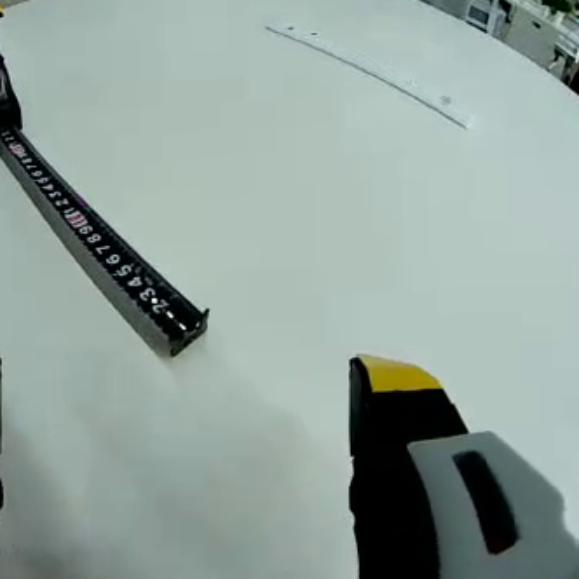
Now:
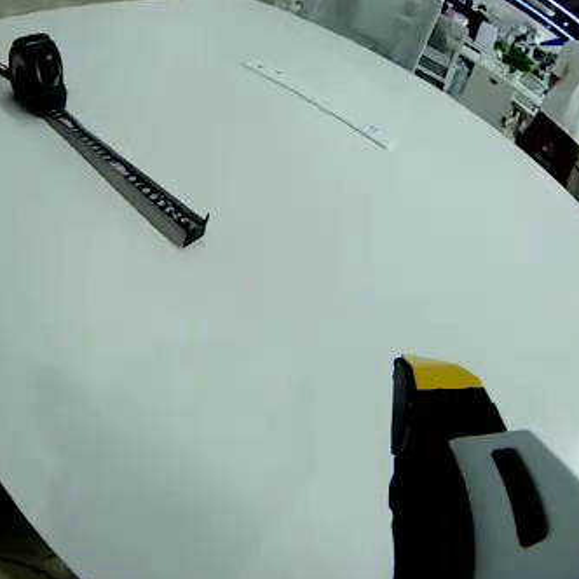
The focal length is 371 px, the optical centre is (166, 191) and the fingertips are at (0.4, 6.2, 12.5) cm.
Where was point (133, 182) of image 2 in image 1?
[95, 245]
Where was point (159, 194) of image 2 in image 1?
[134, 265]
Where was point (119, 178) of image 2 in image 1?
[76, 240]
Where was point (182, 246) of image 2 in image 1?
[169, 356]
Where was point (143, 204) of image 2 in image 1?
[109, 286]
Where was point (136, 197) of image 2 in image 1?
[100, 274]
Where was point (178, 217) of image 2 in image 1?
[162, 308]
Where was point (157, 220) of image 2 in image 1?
[131, 313]
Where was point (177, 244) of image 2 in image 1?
[162, 352]
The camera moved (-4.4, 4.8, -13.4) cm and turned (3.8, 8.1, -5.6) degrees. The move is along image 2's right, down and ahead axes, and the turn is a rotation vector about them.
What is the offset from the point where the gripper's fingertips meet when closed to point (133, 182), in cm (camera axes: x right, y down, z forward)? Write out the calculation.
In image 1: (95, 245)
Lens distortion: small
Corrected for the turn = (95, 245) rotated by (-3.8, -8.1, 5.6) degrees = (31, 263)
Parallax in x = 31 − 133 = -102 px
Pixels from centre = 31 − 166 = -135 px
Depth = (focal length × move right − pixels from centre × move ahead) / parallax = (371 × (-4.4) − (-135) × (-13.4)) / (-102) = (-1632.4 − 1809) / (-102) = -3441.4 / (-102) = 33.7 cm
Right of the camera = (x − centre x) × depth / focal length = (133 − 166) × 33.7 / 371 = -3.0 cm
Down from the camera = (y − centre y) × depth / focal length = (182 − 191) × 33.7 / 371 = -0.8 cm
From the fingertips = (right, down, depth) − fingertips = (-3.0, -0.8, 33.7) − (0.4, 6.2, 12.5) = (-3.4, -7.0, 21.2) cm
Between the fingers? no
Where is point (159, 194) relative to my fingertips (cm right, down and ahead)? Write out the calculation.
In image 1: (134, 265)
Lens distortion: small
Corrected for the turn = (134, 265) rotated by (-3.8, -8.1, 5.6) degrees = (71, 287)
Parallax in y = 287 − 194 = 93 px
Pixels from centre = 287 − 191 = 96 px
Depth = (focal length × move down − pixels from centre × move ahead) / parallax = (371 × 4.8 − 96 × (-13.4)) / 93 = (1780.8 − (-1286.4)) / 93 = 3067.2 / 93 = 33.0 cm
Right of the camera = (x − centre x) × depth / focal length = (159 − 166) × 33.0 / 371 = -0.6 cm
Down from the camera = (y − centre y) × depth / focal length = (194 − 191) × 33.0 / 371 = 0.3 cm
From the fingertips = (right, down, depth) − fingertips = (-0.6, 0.3, 33.0) − (0.4, 6.2, 12.5) = (-1.0, -5.9, 20.5) cm
Between the fingers? no
